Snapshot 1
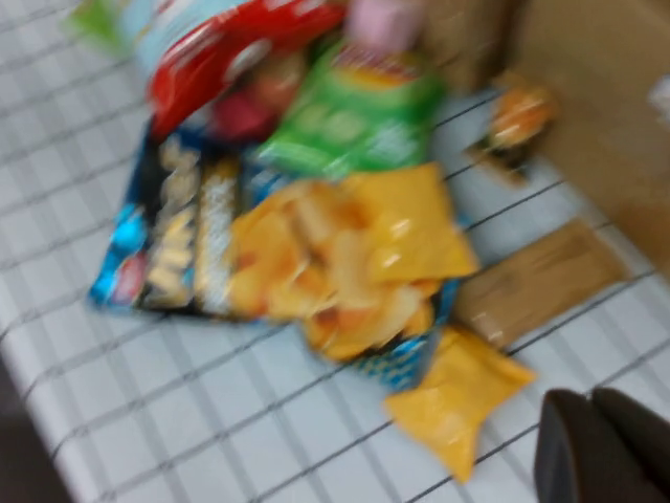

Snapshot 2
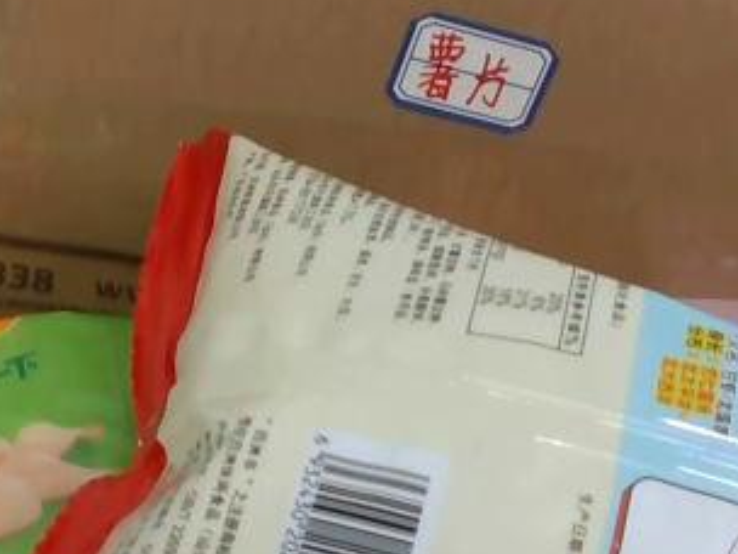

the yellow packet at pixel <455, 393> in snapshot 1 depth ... 41 centimeters
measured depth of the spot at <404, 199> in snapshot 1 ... 42 centimeters
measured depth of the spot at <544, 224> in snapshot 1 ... 50 centimeters
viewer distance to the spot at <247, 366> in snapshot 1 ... 45 centimeters
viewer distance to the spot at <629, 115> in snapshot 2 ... 37 centimeters
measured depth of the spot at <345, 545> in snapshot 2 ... 22 centimeters
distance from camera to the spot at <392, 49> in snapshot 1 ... 51 centimeters
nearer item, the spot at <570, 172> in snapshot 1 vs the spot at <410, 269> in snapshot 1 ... The spot at <410, 269> in snapshot 1
